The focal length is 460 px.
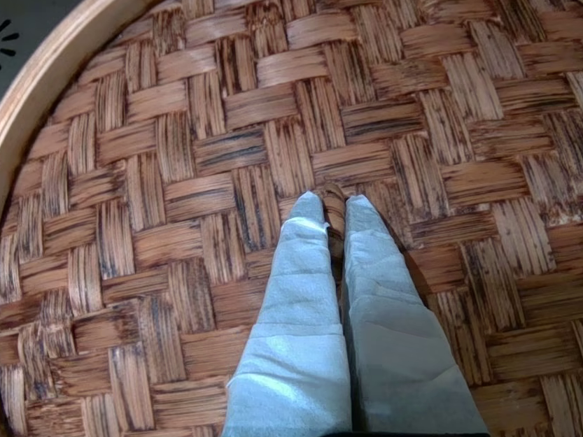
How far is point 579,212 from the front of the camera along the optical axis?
139mm

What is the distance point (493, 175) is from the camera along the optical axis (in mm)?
144

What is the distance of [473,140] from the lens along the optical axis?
0.15 meters

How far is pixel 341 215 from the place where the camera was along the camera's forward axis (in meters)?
0.14

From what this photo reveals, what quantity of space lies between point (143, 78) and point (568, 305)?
6.35 inches

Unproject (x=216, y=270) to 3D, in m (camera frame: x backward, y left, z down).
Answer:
(-0.145, 0.024, 0.017)

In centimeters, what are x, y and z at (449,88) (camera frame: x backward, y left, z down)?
(-15.3, -5.3, -4.4)

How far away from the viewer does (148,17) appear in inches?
6.97

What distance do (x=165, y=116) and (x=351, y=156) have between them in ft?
0.22

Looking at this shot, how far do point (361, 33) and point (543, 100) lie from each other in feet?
0.21

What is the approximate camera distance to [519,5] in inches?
6.28

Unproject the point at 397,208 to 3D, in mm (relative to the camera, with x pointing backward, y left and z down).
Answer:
(-144, -34, -3)

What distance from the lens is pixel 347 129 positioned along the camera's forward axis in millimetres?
153

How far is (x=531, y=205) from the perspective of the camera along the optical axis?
14.0 cm

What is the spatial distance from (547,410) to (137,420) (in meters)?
0.12

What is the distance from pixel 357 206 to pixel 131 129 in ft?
0.28

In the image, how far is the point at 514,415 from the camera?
128mm

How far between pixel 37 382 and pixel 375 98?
0.474 feet
